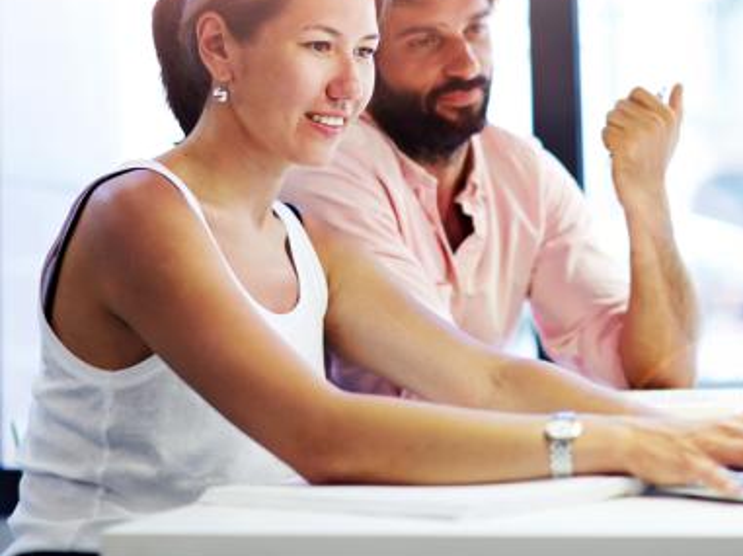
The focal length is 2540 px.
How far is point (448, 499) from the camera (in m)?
1.977
